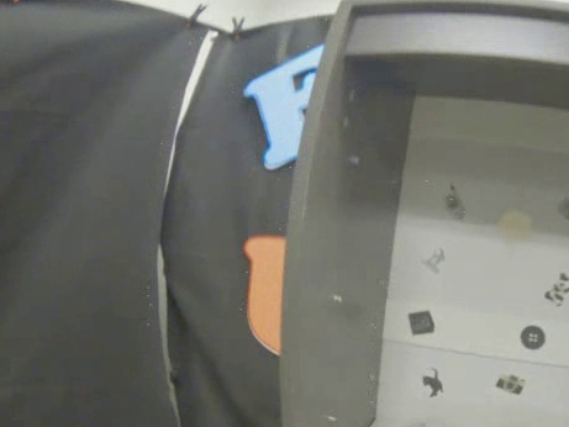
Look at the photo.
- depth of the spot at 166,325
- About 105.4 centimeters from the camera.
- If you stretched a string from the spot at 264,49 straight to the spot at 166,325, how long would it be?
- The distance is about 89.7 centimeters.
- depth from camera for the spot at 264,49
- It's 105.4 centimeters away.
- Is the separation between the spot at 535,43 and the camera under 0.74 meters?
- yes
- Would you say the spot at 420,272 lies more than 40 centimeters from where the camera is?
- yes
